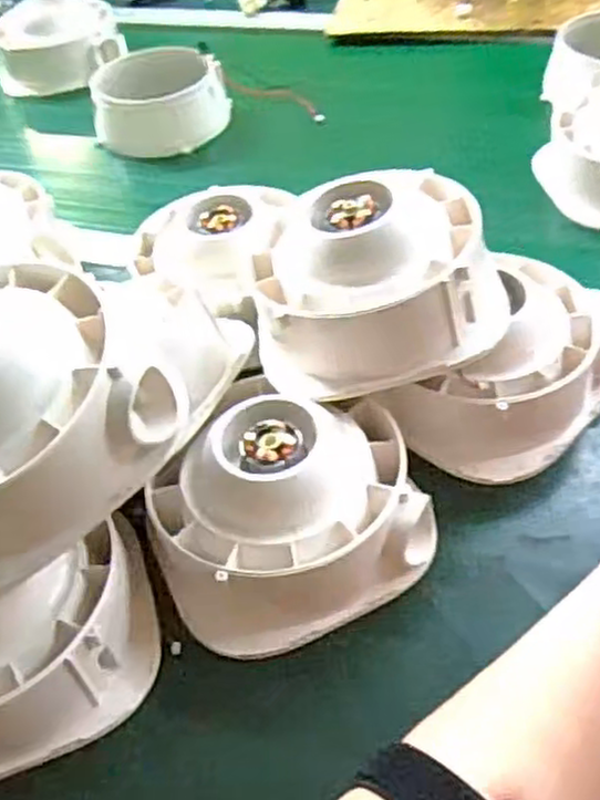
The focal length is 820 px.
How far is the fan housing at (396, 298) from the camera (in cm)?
45.3
